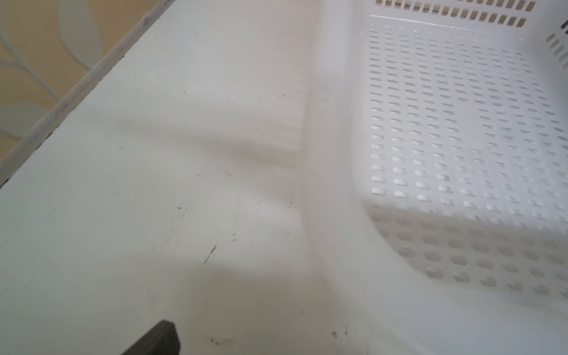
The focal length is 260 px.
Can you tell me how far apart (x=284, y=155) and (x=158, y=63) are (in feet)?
0.51

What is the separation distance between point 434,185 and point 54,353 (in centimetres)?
23.6

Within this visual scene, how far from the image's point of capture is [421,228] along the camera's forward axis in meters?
0.16

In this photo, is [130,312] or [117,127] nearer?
[130,312]

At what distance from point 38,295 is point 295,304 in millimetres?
138

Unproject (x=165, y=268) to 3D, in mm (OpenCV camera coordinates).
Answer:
(-68, 50, 152)

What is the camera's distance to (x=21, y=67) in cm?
25.0

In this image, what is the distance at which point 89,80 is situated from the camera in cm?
31.4

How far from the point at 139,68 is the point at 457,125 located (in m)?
0.28

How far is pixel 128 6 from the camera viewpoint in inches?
13.69

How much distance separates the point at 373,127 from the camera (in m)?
0.20

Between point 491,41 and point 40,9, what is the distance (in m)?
0.45

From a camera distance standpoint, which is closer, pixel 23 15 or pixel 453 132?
pixel 453 132

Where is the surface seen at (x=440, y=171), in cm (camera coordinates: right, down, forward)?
(11.6, -0.4, 18.0)

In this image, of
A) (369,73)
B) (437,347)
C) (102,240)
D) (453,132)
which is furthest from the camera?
(369,73)

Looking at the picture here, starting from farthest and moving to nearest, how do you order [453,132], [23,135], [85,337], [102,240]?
[23,135]
[453,132]
[102,240]
[85,337]

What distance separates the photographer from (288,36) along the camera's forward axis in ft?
0.91

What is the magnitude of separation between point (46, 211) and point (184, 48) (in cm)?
17.4

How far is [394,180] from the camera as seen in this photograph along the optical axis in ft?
0.57

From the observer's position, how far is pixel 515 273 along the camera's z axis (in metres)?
0.14

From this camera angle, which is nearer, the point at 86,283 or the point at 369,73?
the point at 86,283

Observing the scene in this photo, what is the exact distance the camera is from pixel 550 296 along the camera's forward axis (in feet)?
0.45

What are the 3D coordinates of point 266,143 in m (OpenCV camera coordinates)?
(-0.012, -0.024, 0.197)
